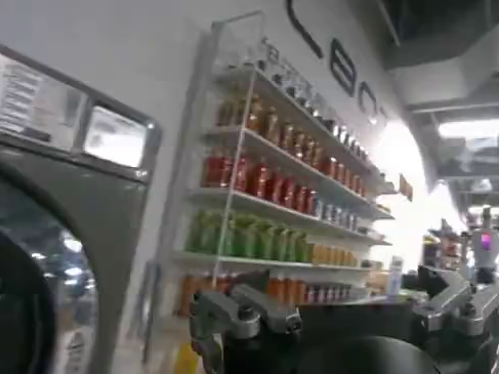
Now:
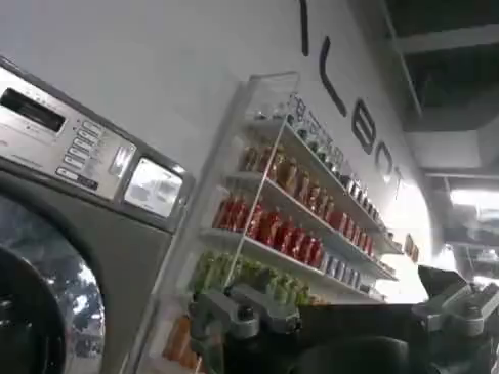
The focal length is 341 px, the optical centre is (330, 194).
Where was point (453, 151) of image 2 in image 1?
[437, 82]
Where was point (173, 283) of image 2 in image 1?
[170, 246]
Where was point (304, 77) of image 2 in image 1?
[270, 18]
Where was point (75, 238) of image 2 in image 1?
[38, 194]
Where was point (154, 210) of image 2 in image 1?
[119, 161]
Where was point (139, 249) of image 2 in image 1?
[113, 202]
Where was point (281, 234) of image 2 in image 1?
[270, 185]
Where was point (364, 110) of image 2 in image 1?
[341, 50]
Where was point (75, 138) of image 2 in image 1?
[8, 86]
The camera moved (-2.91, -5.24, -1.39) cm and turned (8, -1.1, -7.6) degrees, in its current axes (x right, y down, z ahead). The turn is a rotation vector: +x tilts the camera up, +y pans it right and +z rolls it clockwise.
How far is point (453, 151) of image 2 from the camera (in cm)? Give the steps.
Same point in image 1: (437, 82)
Lens distortion: small
Corrected for the turn = (437, 82) rotated by (-8, 1.1, 7.6) degrees = (451, 147)
Parallax in y = 147 - 151 = -4 px, too small to triangulate
Depth ≈ 494.2 cm
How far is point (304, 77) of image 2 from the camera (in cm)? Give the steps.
Same point in image 1: (270, 18)
Lens distortion: small
Corrected for the turn = (270, 18) rotated by (-8, 1.1, 7.6) degrees = (299, 69)
Parallax in y = 69 - 77 = -8 px, too small to triangulate
Depth ≈ 259.5 cm
